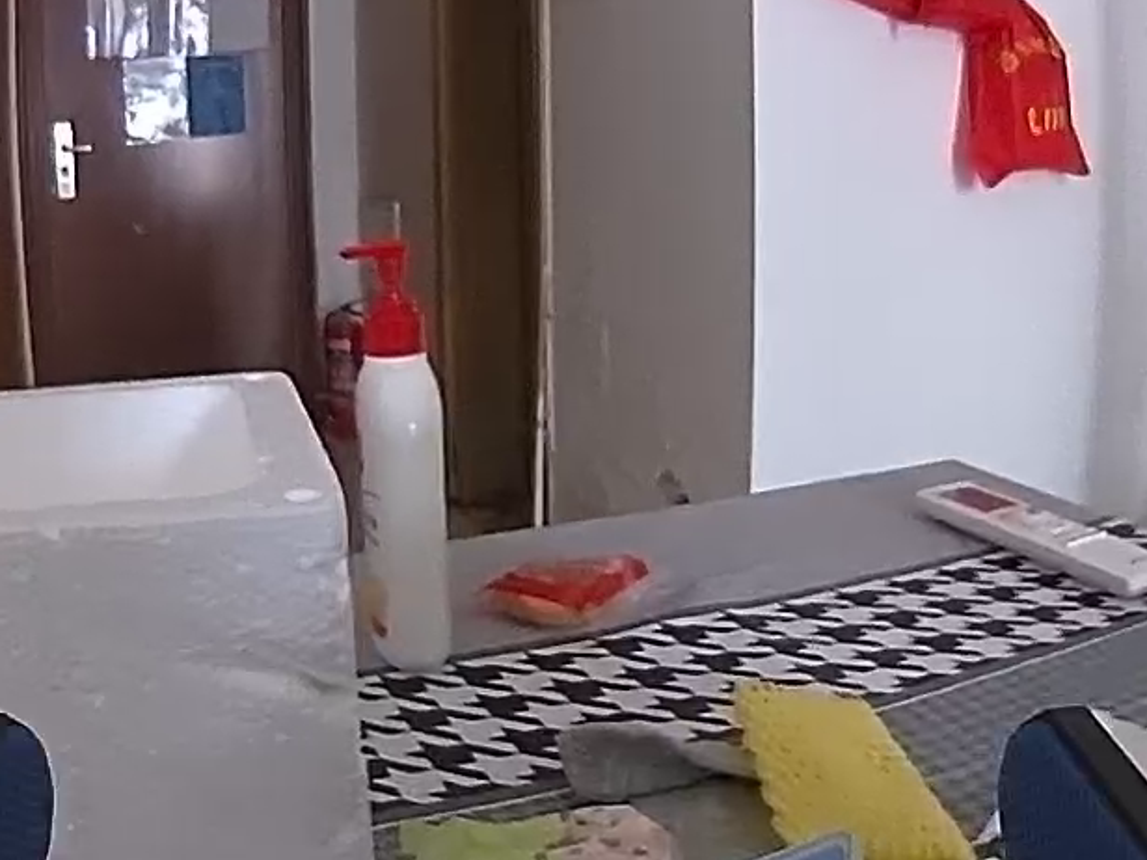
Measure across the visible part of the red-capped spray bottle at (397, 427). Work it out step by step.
Real size ≈ 19.9 cm
Opposite edges: (389, 239), (408, 666)
Size in the image = √((408 - 389)² + (666 - 239)²) = 427 px
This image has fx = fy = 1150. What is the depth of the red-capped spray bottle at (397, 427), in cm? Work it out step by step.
Depth = focal length · real size / size in the image = 1150 · 19.9 / 427 = 53.6 cm
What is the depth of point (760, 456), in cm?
166.7
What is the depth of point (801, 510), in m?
0.74
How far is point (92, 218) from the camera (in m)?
3.74
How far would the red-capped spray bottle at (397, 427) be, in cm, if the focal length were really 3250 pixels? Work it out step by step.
Depth = focal length · real size / size in the image = 3250 · 19.9 / 427 = 151.5 cm
